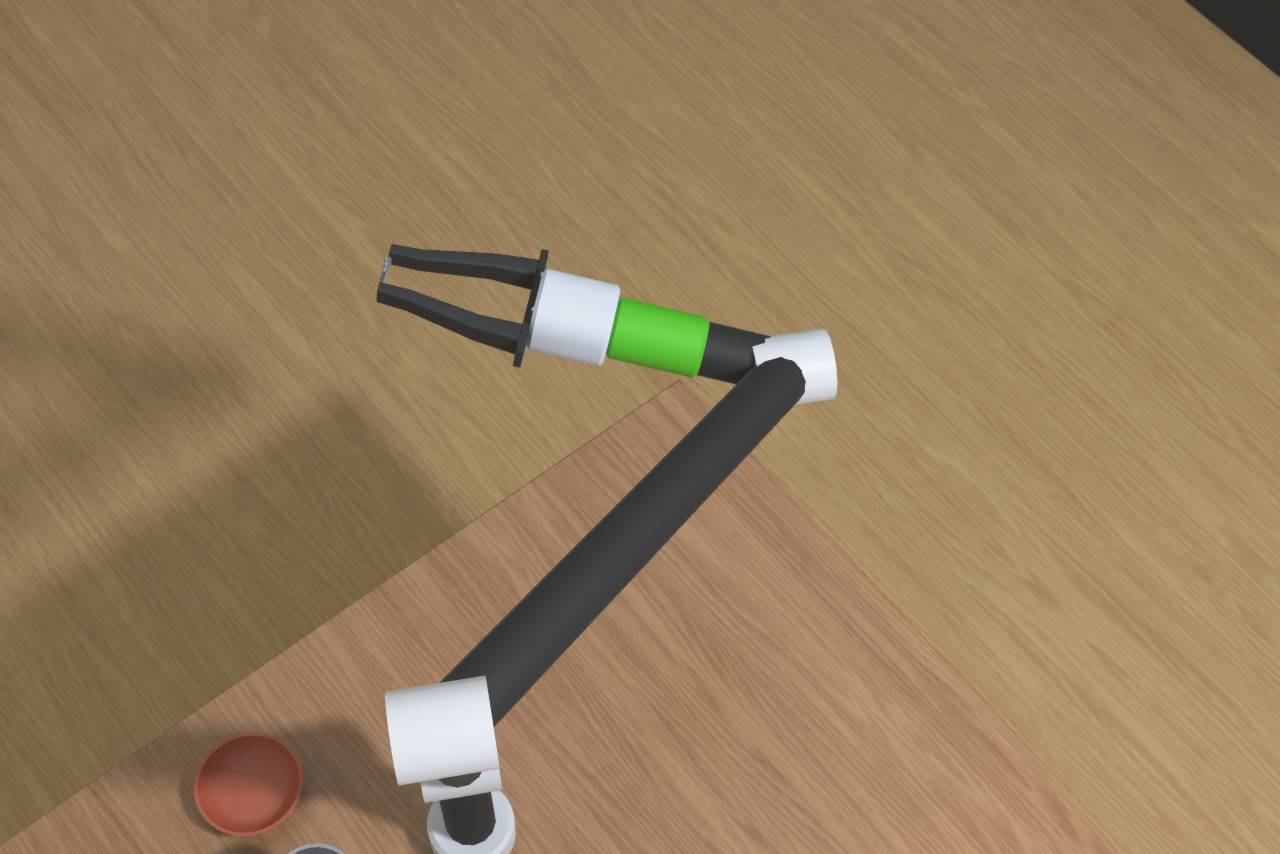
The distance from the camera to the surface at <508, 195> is 2.94m.
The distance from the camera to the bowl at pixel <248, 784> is 1.69m.
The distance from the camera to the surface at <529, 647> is 1.21m.
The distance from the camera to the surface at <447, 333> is 2.81m.
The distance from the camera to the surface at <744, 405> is 1.45m.
